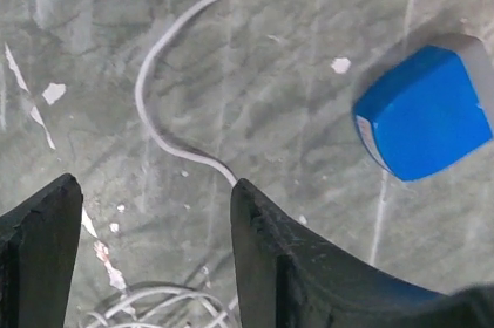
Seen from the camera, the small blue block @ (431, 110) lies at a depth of 192 millimetres.
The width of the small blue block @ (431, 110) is 55 millimetres.
